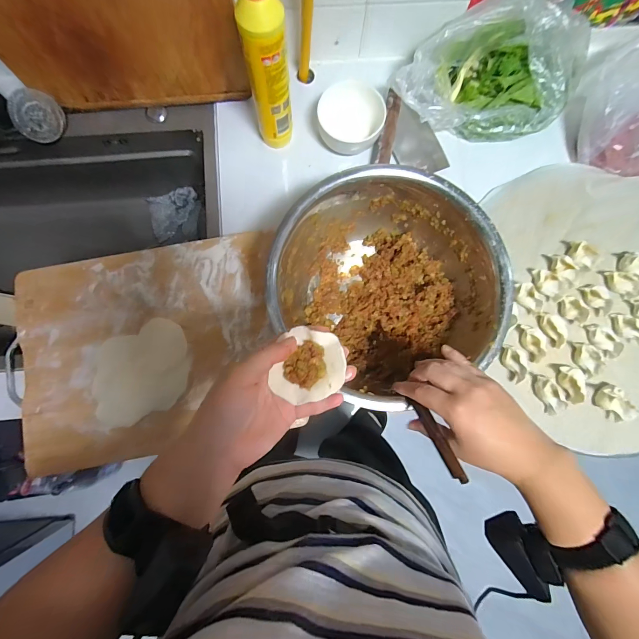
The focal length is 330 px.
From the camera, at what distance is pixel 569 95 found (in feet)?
1.74

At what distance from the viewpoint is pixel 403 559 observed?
0.933 ft

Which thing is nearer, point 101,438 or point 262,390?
point 262,390

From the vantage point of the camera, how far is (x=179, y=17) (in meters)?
0.43

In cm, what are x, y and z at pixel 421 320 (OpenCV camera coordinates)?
(15.2, 0.2, 49.2)

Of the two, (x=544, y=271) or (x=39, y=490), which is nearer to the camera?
(x=544, y=271)

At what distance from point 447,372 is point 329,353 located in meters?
0.13

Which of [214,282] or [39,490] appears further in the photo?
[39,490]

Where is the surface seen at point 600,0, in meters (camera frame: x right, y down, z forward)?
(0.442, -0.501, 0.520)

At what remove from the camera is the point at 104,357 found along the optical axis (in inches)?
18.54

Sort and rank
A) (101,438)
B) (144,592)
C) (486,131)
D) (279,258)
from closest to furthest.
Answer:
(144,592) < (279,258) < (101,438) < (486,131)

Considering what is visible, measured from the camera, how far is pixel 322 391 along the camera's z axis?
0.29 metres

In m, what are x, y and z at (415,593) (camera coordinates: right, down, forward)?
(0.074, 0.211, 0.256)

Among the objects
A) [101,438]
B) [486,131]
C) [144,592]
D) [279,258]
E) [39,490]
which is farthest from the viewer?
[39,490]

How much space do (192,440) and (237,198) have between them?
1.406 feet

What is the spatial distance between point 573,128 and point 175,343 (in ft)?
2.44

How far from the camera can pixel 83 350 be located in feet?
1.55

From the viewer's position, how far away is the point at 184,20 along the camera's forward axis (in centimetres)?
43.5

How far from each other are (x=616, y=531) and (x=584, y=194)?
51.3 centimetres

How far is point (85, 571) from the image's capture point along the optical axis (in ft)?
0.82

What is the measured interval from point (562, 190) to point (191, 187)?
2.275 feet

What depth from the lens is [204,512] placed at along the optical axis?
24.7 centimetres

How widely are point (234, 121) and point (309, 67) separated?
6.23 inches
